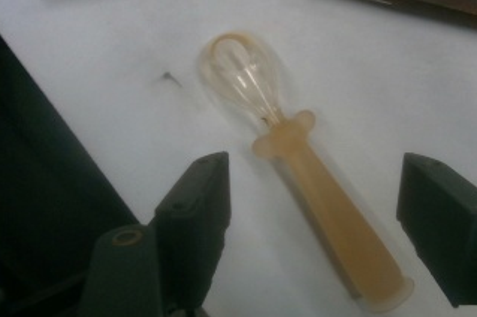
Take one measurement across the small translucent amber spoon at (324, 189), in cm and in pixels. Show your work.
Actual size ≈ 13.8 cm
Endpoints: (215, 39), (404, 298)
Size in pixels = √((404 - 215)² + (298 - 39)²) = 321 px
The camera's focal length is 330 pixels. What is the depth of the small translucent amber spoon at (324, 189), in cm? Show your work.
Depth = focal length · actual size / size in pixels = 330 · 13.8 / 321 = 14.2 cm
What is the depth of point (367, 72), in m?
0.14
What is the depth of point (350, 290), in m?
0.14
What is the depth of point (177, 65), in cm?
14.1
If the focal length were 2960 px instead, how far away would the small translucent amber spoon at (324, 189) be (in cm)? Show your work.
Depth = focal length · actual size / size in pixels = 2960 · 13.8 / 321 = 127.3 cm
